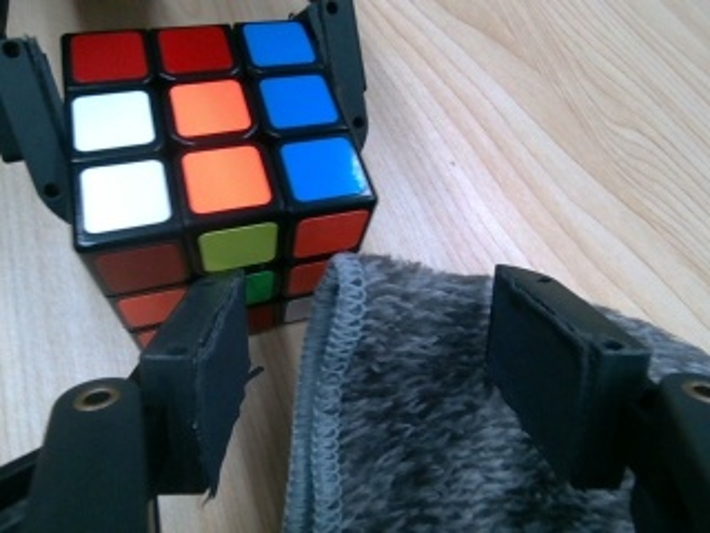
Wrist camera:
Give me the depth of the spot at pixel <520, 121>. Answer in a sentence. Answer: Looking through the camera, the spot at pixel <520, 121> is about 7.8 inches away.
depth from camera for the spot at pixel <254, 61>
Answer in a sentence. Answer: In camera coordinates, the spot at pixel <254, 61> has a depth of 3.6 inches.
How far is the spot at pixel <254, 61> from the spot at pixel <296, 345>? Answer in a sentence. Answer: From the spot at pixel <254, 61> to the spot at pixel <296, 345> it is 3.0 inches.
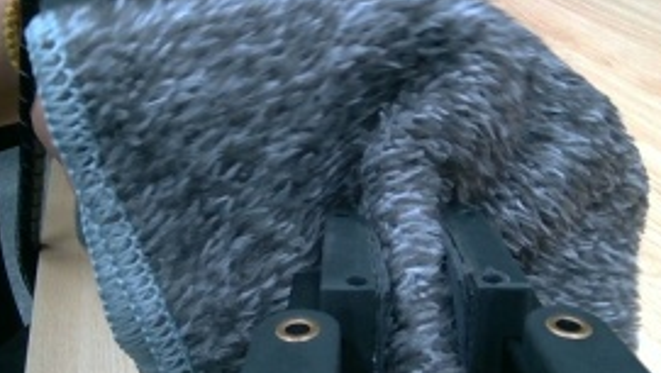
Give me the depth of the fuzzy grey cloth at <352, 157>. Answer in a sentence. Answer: Looking through the camera, the fuzzy grey cloth at <352, 157> is about 3.6 inches away.
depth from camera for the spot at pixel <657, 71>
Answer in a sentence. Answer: In camera coordinates, the spot at pixel <657, 71> has a depth of 15.4 inches.
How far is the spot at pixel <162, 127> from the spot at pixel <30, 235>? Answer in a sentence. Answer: From the spot at pixel <162, 127> to the spot at pixel <30, 235> it is 9.4 inches.
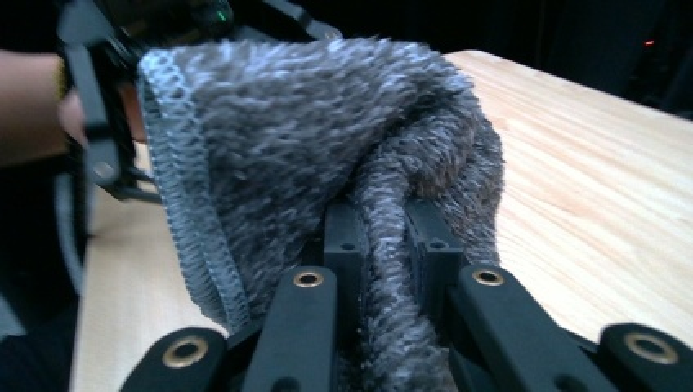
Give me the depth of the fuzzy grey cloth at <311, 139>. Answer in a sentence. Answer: Looking through the camera, the fuzzy grey cloth at <311, 139> is about 3.3 inches away.
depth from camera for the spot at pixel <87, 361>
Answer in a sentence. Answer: In camera coordinates, the spot at pixel <87, 361> has a depth of 7.9 inches.
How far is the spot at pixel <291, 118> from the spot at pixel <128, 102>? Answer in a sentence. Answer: From the spot at pixel <291, 118> to the spot at pixel <128, 102> it is 4.4 inches.
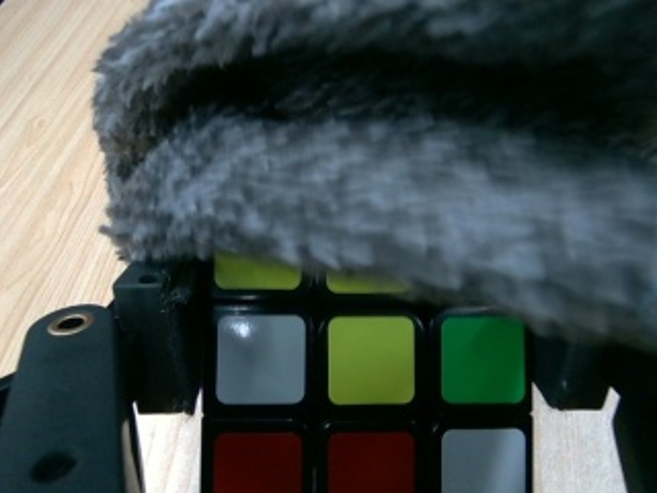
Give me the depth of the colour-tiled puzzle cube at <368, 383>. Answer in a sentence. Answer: Looking through the camera, the colour-tiled puzzle cube at <368, 383> is about 3.2 inches away.
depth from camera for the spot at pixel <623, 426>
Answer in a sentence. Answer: In camera coordinates, the spot at pixel <623, 426> has a depth of 2.8 inches.
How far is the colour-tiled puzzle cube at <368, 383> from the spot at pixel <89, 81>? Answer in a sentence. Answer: From the colour-tiled puzzle cube at <368, 383> to the spot at pixel <89, 81> it is 14.4 inches.
